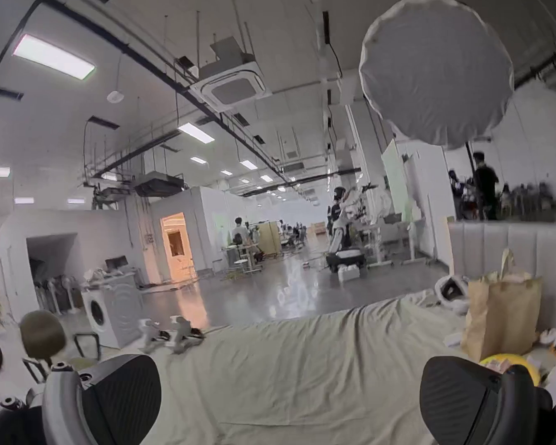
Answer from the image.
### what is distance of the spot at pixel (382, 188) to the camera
5.60 m

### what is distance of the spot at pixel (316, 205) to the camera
7.11 m

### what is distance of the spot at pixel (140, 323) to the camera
1.10 m

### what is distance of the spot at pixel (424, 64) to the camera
0.83 m

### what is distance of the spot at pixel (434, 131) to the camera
1.06 m

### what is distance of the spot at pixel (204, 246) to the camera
7.13 m

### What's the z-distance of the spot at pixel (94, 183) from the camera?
5.89 m

